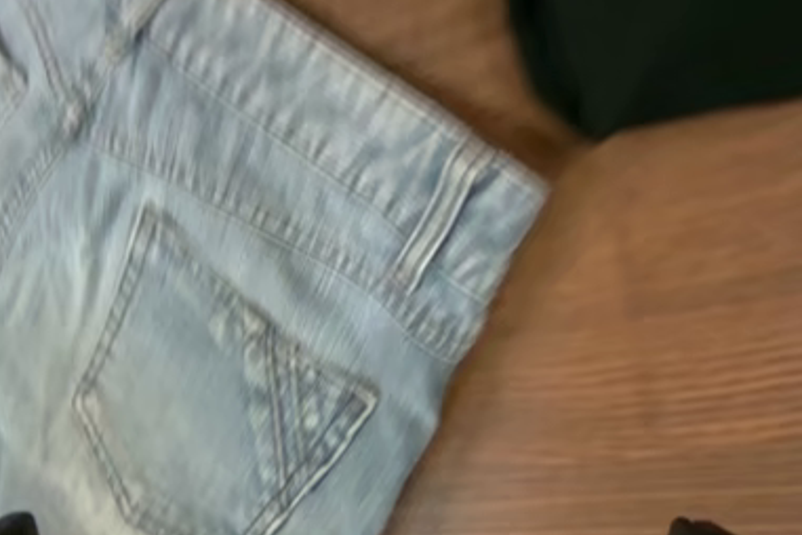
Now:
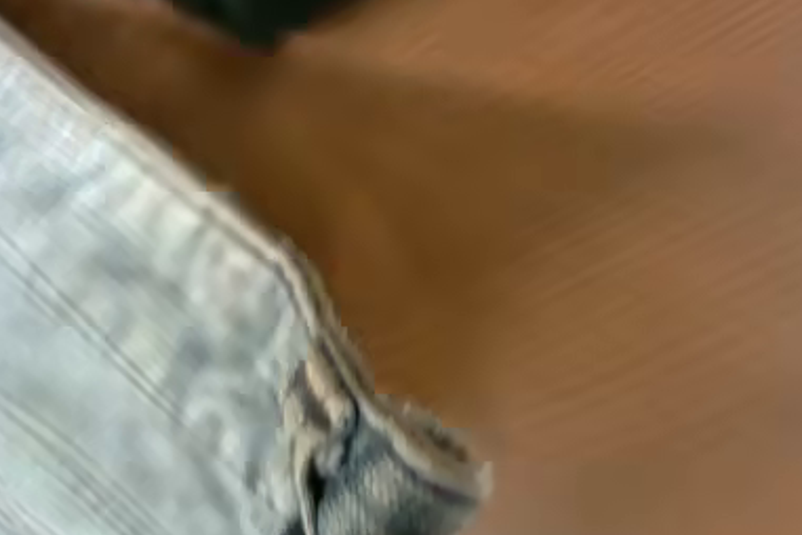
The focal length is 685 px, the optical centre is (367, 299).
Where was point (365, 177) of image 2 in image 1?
[615, 230]
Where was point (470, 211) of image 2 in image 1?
[678, 270]
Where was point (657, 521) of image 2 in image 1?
[739, 491]
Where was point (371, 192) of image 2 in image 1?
[617, 240]
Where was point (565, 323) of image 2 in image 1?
[718, 354]
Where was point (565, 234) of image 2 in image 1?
[735, 300]
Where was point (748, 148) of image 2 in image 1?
out of view
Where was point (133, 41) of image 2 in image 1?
[487, 103]
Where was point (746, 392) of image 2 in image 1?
out of view
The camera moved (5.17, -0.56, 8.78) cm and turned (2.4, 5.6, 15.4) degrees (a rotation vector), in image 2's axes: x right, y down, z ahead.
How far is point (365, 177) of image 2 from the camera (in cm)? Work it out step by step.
Match in image 1: (615, 230)
Lens distortion: small
With the camera's turn undone = (615, 230) rotated by (-2.4, -5.6, -15.4) degrees = (519, 208)
Parallax in x = 519 − 365 = 154 px
Pixels from centre = 519 − 367 = 152 px
Depth = (focal length × move right − pixels from centre × move ahead) ÷ parallax = (685 × 5.17 − 152 × 8.78) ÷ 154 = (3541.45 − 1334.56) ÷ 154 = 2206.89 ÷ 154 = 14.3 cm
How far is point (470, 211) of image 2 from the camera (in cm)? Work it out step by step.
Match in image 1: (678, 270)
Lens distortion: small
With the camera's turn undone = (678, 270) rotated by (-2.4, -5.6, -15.4) degrees = (586, 229)
Parallax in x = 586 − 470 = 116 px
Pixels from centre = 586 − 367 = 219 px
Depth = (focal length × move right − pixels from centre × move ahead) ÷ parallax = (685 × 5.17 − 219 × 8.78) ÷ 116 = (3541.45 − 1922.82) ÷ 116 = 1618.63 ÷ 116 = 14.0 cm
